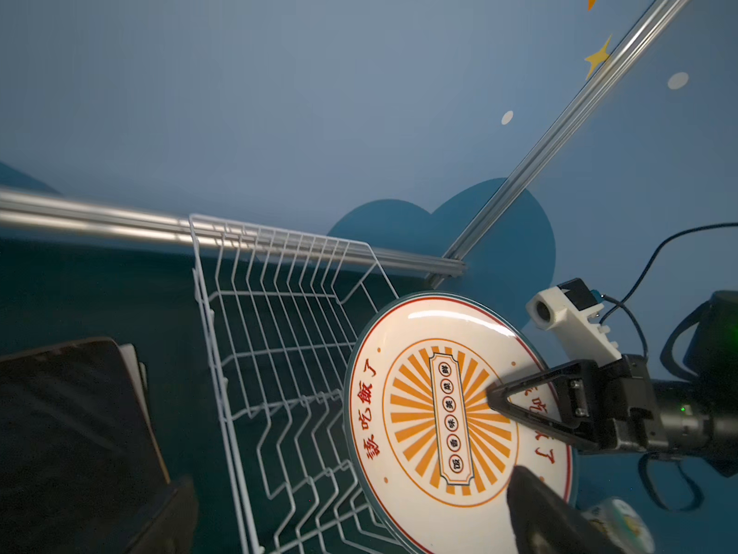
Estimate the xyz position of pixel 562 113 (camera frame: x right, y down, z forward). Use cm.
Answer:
(40.9, -32.1, 72.7)

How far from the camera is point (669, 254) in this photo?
614 millimetres

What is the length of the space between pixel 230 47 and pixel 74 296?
0.340 meters

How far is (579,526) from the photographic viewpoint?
0.066m

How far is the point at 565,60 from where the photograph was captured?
0.632m

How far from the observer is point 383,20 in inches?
16.93

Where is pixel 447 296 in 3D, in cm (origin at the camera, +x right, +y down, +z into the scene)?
(7.1, 1.9, 29.0)

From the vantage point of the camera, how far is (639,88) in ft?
2.192

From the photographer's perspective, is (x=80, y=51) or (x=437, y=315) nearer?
(x=437, y=315)

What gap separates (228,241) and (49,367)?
25.2 centimetres

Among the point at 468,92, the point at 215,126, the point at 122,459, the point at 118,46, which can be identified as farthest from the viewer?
the point at 468,92

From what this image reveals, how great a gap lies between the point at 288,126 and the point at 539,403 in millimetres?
446

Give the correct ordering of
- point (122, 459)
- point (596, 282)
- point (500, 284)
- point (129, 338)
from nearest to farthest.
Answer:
point (122, 459) < point (129, 338) < point (596, 282) < point (500, 284)

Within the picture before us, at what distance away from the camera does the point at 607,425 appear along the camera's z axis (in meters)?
0.235

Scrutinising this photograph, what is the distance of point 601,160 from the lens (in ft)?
2.301

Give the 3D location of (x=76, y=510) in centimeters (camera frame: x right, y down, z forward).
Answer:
(-24.1, 17.8, 22.1)

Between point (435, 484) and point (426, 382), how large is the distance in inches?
2.76

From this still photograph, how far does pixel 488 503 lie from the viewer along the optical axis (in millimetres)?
225

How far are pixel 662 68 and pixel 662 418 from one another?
0.687 meters

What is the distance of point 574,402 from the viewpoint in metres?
0.257

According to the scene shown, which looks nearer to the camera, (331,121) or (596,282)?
(331,121)

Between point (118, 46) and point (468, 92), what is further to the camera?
point (468, 92)

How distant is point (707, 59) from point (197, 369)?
94.4 centimetres
